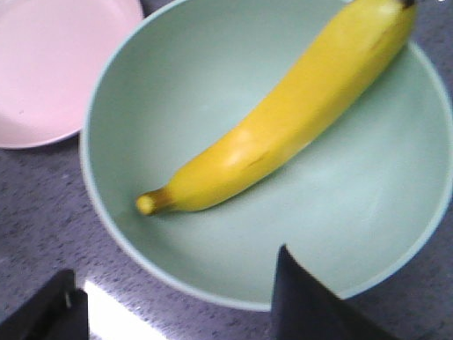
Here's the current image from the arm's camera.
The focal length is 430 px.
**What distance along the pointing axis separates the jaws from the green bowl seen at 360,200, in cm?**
15.9 cm

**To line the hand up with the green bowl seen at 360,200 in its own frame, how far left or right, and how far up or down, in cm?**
11.8 cm right; 4.0 cm down

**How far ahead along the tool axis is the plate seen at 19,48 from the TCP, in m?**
0.315 m

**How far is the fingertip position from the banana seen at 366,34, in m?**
0.179 m

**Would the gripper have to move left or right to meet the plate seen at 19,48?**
left

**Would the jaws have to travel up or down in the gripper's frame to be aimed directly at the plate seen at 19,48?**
up

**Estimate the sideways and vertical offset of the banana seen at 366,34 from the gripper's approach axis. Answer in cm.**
9.7 cm right; 6.1 cm up

